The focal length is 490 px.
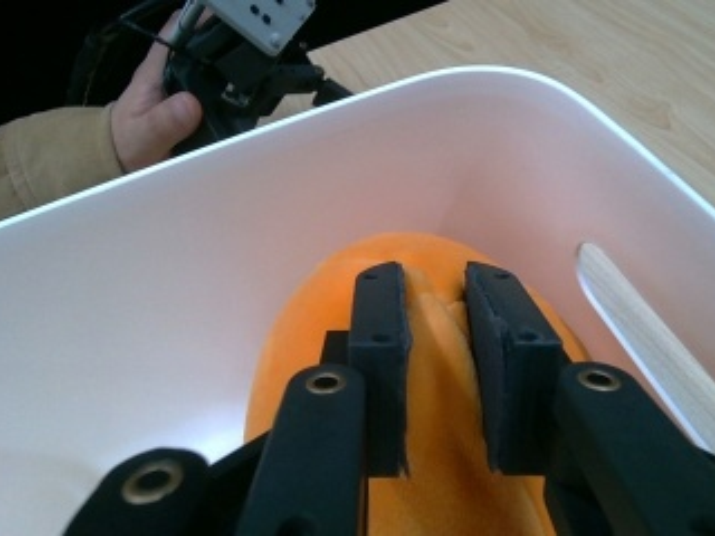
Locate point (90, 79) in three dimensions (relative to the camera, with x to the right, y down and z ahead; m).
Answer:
(-0.172, -0.122, 0.324)

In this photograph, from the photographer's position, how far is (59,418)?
0.675 ft

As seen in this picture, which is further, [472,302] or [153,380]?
[153,380]

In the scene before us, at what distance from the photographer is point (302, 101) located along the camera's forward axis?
14.94 inches

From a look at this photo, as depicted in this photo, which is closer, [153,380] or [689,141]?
[153,380]

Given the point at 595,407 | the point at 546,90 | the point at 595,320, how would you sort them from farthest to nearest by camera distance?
1. the point at 595,320
2. the point at 546,90
3. the point at 595,407

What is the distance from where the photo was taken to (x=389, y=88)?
0.139 m

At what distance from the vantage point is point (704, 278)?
3.94 inches

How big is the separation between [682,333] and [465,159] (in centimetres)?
8.3

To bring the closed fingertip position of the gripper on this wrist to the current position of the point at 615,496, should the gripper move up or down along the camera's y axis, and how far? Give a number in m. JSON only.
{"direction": "down", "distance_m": 0.018}

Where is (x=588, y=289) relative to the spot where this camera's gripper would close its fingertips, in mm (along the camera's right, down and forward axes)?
(55, 0, 34)

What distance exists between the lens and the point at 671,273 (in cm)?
11.0

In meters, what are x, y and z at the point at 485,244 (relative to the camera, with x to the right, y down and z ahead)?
(0.050, -0.009, 0.184)

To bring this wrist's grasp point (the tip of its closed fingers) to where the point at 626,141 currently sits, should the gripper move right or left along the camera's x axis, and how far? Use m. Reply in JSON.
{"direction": "right", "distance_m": 0.047}

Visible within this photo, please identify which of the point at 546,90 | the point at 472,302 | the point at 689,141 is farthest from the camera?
the point at 689,141

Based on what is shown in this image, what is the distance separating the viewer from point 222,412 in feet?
0.776

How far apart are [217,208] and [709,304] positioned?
135mm

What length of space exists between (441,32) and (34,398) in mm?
399

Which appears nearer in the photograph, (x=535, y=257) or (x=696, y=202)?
(x=696, y=202)

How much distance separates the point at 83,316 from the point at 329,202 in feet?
0.303

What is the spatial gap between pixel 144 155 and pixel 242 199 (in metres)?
0.168

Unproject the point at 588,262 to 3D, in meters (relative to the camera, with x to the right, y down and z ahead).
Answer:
(0.070, -0.002, 0.142)

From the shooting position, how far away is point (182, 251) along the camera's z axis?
6.42 inches

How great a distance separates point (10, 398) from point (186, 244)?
3.75 inches

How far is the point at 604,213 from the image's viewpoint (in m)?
0.127

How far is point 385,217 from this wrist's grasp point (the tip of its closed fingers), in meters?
0.070

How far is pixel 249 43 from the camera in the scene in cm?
26.2
